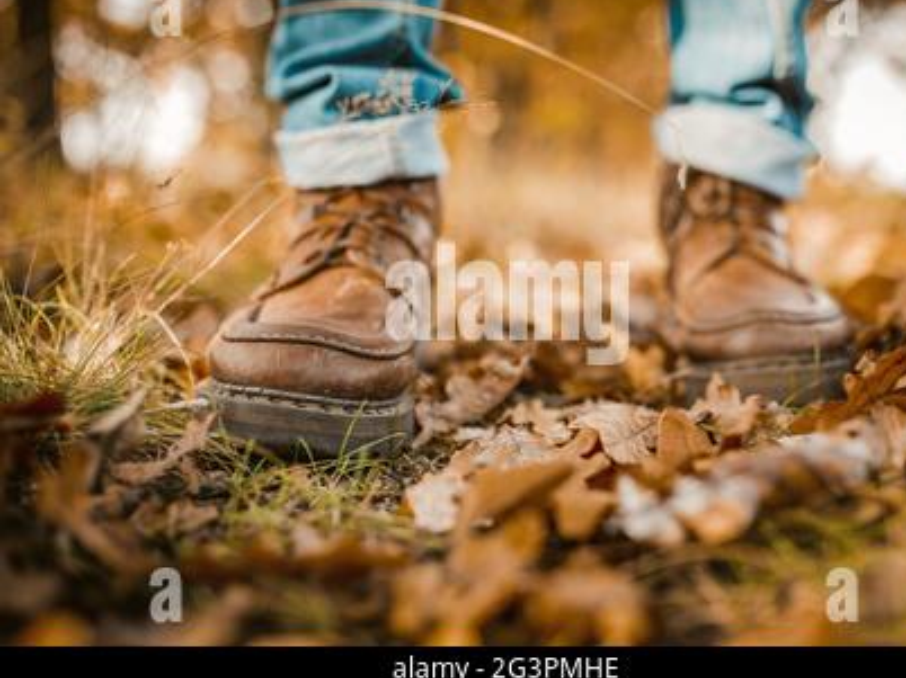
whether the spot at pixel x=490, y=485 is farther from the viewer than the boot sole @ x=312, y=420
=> No
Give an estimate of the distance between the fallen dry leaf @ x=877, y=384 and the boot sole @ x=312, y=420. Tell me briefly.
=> It's about 321 millimetres.
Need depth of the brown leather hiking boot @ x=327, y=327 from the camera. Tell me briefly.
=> Roughly 709 millimetres from the viewpoint.
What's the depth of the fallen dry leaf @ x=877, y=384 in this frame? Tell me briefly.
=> 646 millimetres.
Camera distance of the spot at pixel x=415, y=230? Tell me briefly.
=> It's roughly 795 millimetres from the lens.
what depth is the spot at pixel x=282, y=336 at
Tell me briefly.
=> Approximately 700 millimetres.
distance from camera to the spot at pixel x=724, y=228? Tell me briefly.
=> The spot at pixel x=724, y=228 sits about 832 millimetres away.
